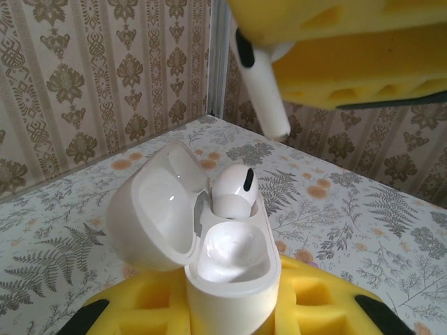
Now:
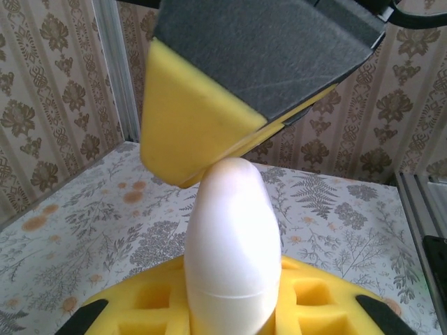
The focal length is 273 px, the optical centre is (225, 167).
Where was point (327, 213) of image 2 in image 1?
[402, 232]
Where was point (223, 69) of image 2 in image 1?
out of view
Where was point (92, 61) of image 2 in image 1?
[199, 33]
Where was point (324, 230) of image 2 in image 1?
[395, 248]
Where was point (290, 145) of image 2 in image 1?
[374, 154]
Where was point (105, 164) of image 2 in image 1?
[187, 130]
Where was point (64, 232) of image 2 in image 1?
hidden
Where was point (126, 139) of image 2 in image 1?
[208, 113]
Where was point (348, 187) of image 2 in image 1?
[432, 213]
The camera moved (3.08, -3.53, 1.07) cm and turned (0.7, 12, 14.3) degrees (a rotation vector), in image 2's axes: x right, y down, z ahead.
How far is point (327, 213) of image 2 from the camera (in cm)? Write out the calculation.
Same point in image 1: (402, 232)
Lens distortion: small
Without the rotation = (402, 232) rotated by (-0.7, -12, -14.3) degrees = (340, 194)
Parallax in y = 194 - 213 = -19 px
Pixels from centre = 194 - 167 = 27 px
Depth = (focal length · move down - pixels from centre · move ahead) / parallax = (273 · (-3.53) - 27 · 1.07) / (-19) = (-963.69 - 28.89) / (-19) = -992.58 / (-19) = 52.2 cm
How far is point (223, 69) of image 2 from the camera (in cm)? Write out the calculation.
Same point in image 1: out of view, so can't triangulate
Depth ≈ 6.6 cm
